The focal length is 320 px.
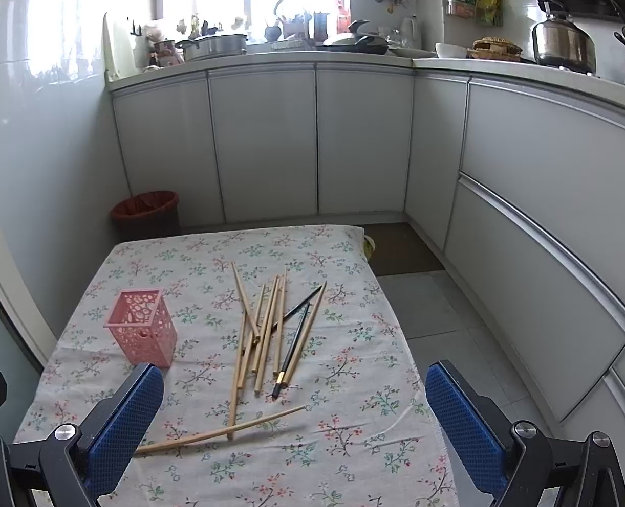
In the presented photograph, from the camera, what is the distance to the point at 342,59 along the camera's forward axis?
1.021 meters

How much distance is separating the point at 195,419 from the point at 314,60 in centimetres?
115.6

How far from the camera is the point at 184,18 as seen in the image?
1.255 m

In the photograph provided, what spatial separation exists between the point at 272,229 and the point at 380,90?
0.777 meters

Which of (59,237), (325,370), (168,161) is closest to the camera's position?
(325,370)

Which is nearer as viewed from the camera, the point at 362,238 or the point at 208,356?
the point at 208,356

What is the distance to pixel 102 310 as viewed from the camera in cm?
50.8

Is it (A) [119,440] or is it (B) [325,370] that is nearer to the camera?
(A) [119,440]

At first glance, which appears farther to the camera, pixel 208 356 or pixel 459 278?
pixel 459 278

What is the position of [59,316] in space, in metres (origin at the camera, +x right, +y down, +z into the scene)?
(-0.668, 0.155, 0.626)

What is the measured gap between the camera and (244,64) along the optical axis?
987 mm

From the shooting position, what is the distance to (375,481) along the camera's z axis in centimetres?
27.6

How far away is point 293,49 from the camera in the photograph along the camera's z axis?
1318 millimetres

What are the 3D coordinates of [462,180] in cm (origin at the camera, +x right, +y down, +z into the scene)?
(48.2, -24.0, 91.6)

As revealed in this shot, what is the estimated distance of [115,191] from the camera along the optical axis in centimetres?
102.2

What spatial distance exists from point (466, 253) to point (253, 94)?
0.934 meters

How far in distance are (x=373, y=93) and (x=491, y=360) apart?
3.389 ft

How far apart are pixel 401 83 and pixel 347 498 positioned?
4.273 ft

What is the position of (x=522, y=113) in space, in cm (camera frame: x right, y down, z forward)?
(51.3, -35.0, 58.9)

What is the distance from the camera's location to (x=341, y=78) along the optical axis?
1.068 metres

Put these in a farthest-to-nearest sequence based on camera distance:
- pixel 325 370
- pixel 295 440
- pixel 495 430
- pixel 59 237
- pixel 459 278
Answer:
pixel 459 278, pixel 59 237, pixel 325 370, pixel 295 440, pixel 495 430

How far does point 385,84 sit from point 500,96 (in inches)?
21.77

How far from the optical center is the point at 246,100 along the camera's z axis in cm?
106.1
